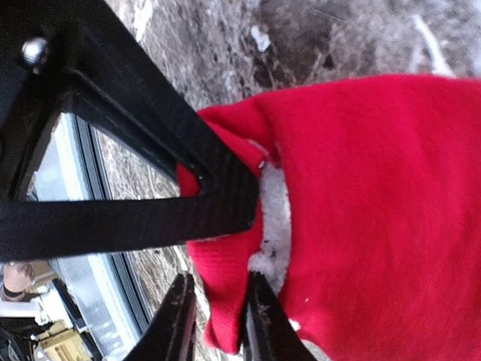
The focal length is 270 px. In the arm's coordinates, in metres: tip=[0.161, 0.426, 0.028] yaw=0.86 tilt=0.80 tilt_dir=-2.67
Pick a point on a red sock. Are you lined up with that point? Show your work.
Red sock: at (370, 204)
Spot straight below the gripper: (221, 285)
Error right in the image: about 0.035 m
Error up in the image: about 0.034 m
Image right, in the arm's axes = (cos(yaw), sin(yaw)) = (cos(0.86), sin(0.86)) = (0.652, 0.758)
Image up, in the arm's axes = (-sin(yaw), cos(yaw)) = (-0.758, 0.652)
Move = error right * image right + error up * image up = 0.035 * (0.652, 0.758) + 0.034 * (-0.758, 0.652) = (-0.003, 0.049) m
Goal = tip + move = (0.161, 0.426) + (-0.003, 0.049) = (0.158, 0.475) m
Distance to move = sqrt((-0.003)^2 + 0.049^2) = 0.049 m
Lined up (within 0.02 m)? 0.049 >= 0.02, so no
